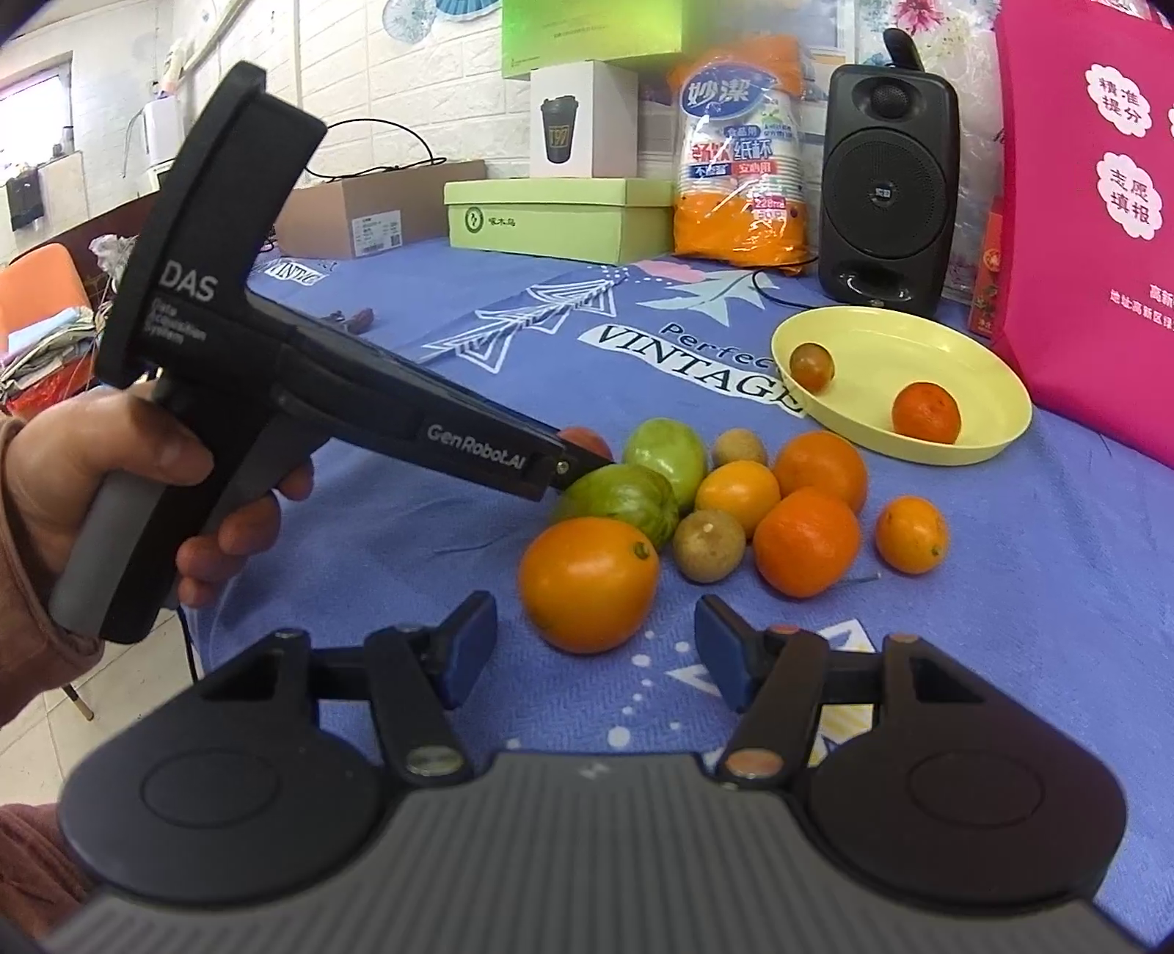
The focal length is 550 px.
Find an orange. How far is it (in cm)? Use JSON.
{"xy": [588, 574], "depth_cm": 15.2}
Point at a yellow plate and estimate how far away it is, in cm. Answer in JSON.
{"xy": [882, 352], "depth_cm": 36.3}
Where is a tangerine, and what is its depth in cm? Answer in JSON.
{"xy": [817, 459], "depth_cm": 21.0}
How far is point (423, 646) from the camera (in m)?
0.093
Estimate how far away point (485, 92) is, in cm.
71.6
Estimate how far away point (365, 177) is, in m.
0.636
